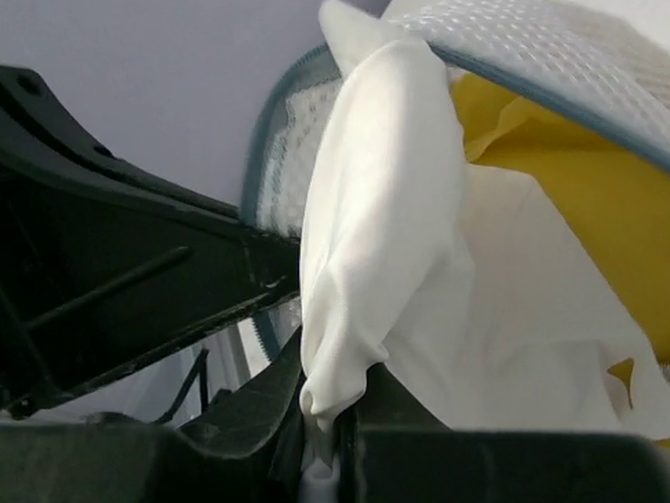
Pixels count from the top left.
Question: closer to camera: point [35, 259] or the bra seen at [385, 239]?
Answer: bra seen at [385, 239]

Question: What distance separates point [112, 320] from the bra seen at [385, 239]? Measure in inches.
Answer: 3.6

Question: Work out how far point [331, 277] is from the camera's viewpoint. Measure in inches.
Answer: 3.7

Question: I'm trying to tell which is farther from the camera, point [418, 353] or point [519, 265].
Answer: point [519, 265]

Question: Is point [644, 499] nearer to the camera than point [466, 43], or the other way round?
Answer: point [644, 499]

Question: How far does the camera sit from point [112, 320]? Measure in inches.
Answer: 6.0

